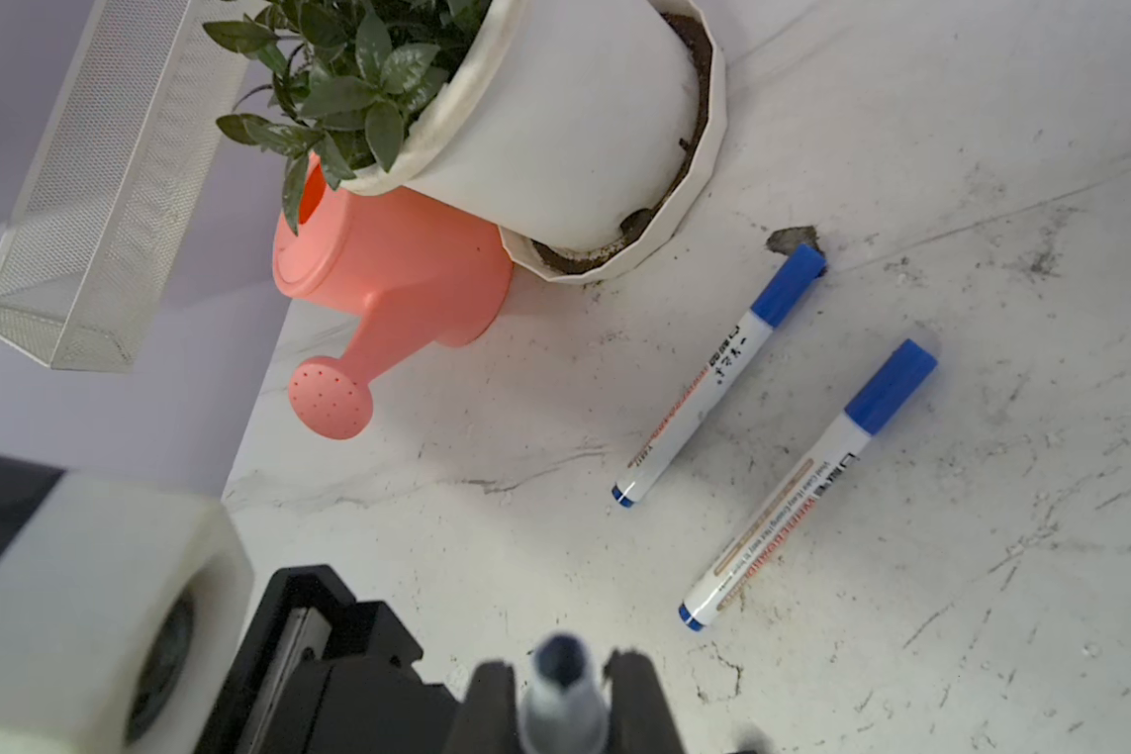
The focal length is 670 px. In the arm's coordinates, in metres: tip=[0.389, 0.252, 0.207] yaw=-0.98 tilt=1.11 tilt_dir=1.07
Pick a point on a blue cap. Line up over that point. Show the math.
Blue cap: pixel (888, 390)
Where the gripper would land: (948, 686)
Gap right in the picture ~ 0.005 m, after correcting for the viewing angle (in raw pixels, the point is left of the landing spot)
Gap up in the picture ~ 0.088 m
Picture right, in the arm's axes = (cos(yaw), sin(yaw)) = (cos(-0.98), sin(-0.98)) = (0.557, -0.830)
Picture up, in the arm's axes = (-sin(yaw), cos(yaw)) = (0.830, 0.557)
Move = gap right * picture right + gap up * picture up = 0.005 * (0.557, -0.830) + 0.088 * (0.830, 0.557) = (0.076, 0.045) m
New position = tip + move = (0.389, 0.252) + (0.076, 0.045) = (0.465, 0.297) m
Distance to move = sqrt(0.076**2 + 0.045**2) = 0.088 m
Already lined up (within 0.02 m)? 0.088 >= 0.02, so no
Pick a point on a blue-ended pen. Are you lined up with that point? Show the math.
Blue-ended pen: pixel (801, 270)
Where the gripper would land: (948, 686)
Gap right in the picture ~ -0.018 m
Gap up in the picture ~ 0.142 m
Picture right, in the arm's axes = (cos(yaw), sin(yaw)) = (cos(-0.98), sin(-0.98)) = (0.557, -0.830)
Picture up, in the arm's axes = (-sin(yaw), cos(yaw)) = (0.830, 0.557)
Move = gap right * picture right + gap up * picture up = -0.018 * (0.557, -0.830) + 0.142 * (0.830, 0.557) = (0.108, 0.094) m
New position = tip + move = (0.389, 0.252) + (0.108, 0.094) = (0.497, 0.346) m
Distance to move = sqrt(0.108**2 + 0.094**2) = 0.143 m
Lined up (within 0.02 m)? 0.143 >= 0.02, so no
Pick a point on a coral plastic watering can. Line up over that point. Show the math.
Coral plastic watering can: pixel (393, 258)
Where the gripper would land: (948, 686)
Gap right in the picture ~ -0.214 m
Gap up in the picture ~ 0.194 m
Picture right, in the arm's axes = (cos(yaw), sin(yaw)) = (cos(-0.98), sin(-0.98)) = (0.557, -0.830)
Picture up, in the arm's axes = (-sin(yaw), cos(yaw)) = (0.830, 0.557)
Move = gap right * picture right + gap up * picture up = -0.214 * (0.557, -0.830) + 0.194 * (0.830, 0.557) = (0.042, 0.286) m
New position = tip + move = (0.389, 0.252) + (0.042, 0.286) = (0.431, 0.538) m
Distance to move = sqrt(0.042**2 + 0.286**2) = 0.289 m
Already lined up (within 0.02 m)? 0.289 >= 0.02, so no
